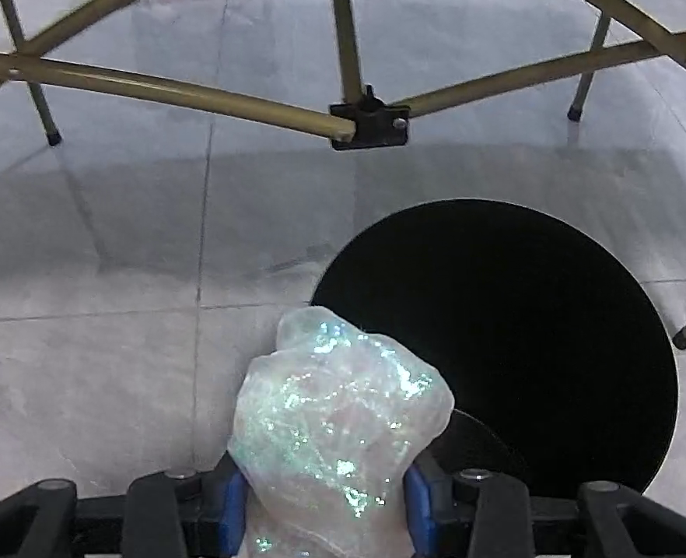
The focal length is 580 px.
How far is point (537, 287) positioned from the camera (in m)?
0.391

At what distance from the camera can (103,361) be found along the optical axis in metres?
0.586

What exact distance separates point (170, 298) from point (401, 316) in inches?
12.45

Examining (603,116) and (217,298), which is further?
(603,116)

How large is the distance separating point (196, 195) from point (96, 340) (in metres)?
0.234

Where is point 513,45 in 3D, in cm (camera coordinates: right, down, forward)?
(32.0, -43.9, 99.6)

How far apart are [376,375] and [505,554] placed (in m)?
0.051

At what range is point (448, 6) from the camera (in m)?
1.076

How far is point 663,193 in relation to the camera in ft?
2.559

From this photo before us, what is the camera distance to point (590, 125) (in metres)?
0.863

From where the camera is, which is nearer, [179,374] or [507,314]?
[507,314]

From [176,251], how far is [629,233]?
59.3cm

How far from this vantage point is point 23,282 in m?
0.644

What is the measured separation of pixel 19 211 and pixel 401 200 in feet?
1.711

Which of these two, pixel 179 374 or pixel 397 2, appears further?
pixel 397 2

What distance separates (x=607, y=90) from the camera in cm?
93.0

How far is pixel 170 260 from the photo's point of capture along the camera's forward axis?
2.194 ft

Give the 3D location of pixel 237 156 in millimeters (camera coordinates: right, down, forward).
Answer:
(-144, -170, 780)

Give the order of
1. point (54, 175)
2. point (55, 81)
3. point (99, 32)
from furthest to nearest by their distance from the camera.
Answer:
point (99, 32) → point (54, 175) → point (55, 81)

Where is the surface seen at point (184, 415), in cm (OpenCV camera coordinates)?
(-15.8, 13.5, 55.5)

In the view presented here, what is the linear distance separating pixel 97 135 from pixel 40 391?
1.387 feet

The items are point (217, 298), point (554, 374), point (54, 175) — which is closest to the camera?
point (554, 374)

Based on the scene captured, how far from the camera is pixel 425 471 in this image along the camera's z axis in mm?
111
